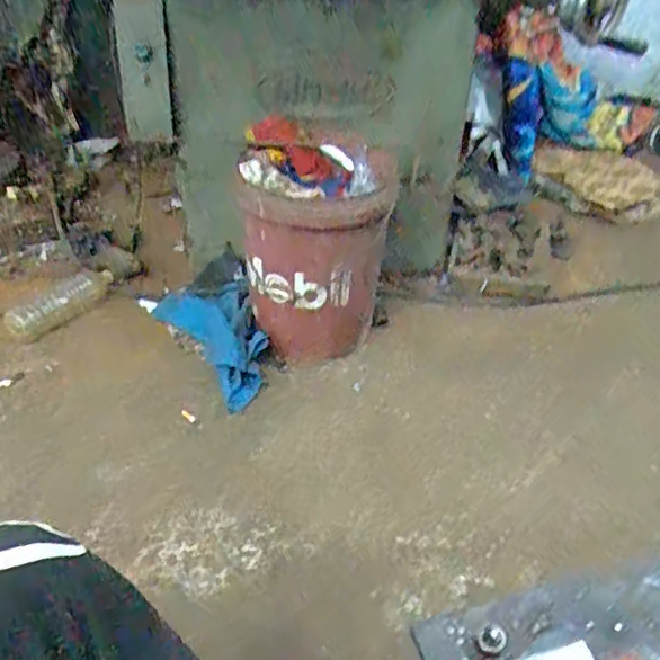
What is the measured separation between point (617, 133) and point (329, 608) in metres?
1.739

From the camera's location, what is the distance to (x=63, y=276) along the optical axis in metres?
1.459

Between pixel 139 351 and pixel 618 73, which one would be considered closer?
pixel 139 351

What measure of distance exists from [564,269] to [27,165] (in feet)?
4.126

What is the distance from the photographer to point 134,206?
1696mm

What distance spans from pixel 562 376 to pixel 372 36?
775 mm

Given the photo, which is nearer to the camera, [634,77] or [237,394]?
[237,394]

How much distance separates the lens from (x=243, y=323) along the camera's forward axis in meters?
1.329

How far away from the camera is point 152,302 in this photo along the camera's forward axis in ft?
4.855

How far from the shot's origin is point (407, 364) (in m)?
1.333

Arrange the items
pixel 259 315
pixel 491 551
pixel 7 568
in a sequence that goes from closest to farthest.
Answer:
pixel 7 568
pixel 491 551
pixel 259 315

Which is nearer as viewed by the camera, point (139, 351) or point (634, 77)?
point (139, 351)

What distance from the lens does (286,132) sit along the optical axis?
1.375m

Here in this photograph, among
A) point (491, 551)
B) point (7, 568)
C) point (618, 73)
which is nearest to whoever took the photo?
point (7, 568)

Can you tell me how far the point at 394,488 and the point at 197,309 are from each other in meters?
0.626

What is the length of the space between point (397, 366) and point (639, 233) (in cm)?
87.8

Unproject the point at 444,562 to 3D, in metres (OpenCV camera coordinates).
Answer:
(0.178, 0.363, 1.025)

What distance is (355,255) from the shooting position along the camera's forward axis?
1.206 m

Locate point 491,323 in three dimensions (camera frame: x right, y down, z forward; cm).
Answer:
(36.0, -1.4, 146.5)

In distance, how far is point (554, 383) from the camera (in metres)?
1.327

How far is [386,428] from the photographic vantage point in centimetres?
122.7

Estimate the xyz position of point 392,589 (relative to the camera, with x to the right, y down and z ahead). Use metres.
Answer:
(0.095, 0.395, 1.000)

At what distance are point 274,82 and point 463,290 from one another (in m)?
0.629
